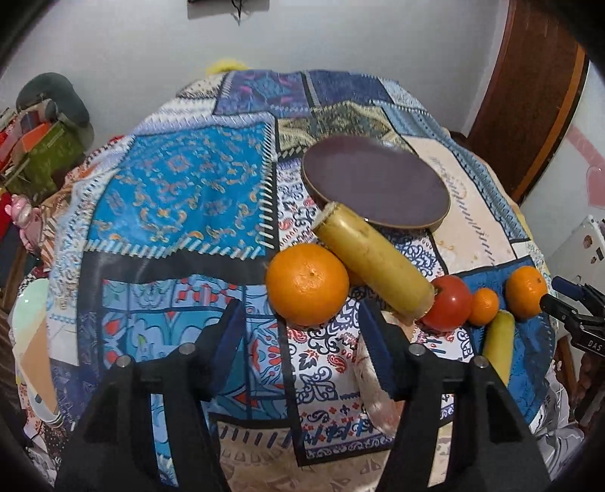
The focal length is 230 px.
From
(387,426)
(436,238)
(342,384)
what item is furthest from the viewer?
(436,238)

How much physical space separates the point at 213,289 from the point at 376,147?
11.63 inches

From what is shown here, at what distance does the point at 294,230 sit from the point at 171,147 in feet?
0.74

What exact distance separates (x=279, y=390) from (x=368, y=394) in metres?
0.06

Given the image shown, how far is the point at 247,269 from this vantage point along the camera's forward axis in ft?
0.66

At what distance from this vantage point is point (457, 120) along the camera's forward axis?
1.59m

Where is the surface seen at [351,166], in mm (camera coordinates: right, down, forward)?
(63, -103, 292)

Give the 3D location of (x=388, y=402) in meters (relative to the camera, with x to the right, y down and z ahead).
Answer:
(0.056, 0.103, 0.119)

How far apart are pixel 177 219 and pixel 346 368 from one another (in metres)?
0.21

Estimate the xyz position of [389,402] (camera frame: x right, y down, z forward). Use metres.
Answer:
(0.056, 0.104, 0.118)

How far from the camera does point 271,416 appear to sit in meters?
0.12

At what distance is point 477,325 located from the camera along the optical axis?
16.6cm

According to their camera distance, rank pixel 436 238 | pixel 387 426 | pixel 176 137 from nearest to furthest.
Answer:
1. pixel 387 426
2. pixel 436 238
3. pixel 176 137

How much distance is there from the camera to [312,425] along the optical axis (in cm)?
12.2

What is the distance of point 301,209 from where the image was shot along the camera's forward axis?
23.9 cm

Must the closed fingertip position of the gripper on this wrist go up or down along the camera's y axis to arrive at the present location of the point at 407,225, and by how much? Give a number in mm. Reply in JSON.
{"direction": "up", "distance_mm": 53}

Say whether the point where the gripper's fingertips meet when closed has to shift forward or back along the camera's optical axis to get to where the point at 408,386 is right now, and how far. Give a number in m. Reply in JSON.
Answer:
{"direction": "back", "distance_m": 0.071}

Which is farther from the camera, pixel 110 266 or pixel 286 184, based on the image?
pixel 286 184

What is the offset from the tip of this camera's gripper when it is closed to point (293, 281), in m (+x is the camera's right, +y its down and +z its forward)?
(-0.006, -0.010, 0.025)

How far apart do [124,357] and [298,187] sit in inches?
9.12

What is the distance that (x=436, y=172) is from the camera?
285 millimetres

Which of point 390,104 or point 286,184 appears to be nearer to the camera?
point 286,184

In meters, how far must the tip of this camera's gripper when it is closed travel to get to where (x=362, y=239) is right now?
0.06

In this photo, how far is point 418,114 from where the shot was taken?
458mm

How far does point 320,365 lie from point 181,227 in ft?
0.59

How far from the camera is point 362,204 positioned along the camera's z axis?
0.24 m

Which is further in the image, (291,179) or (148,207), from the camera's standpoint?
(291,179)
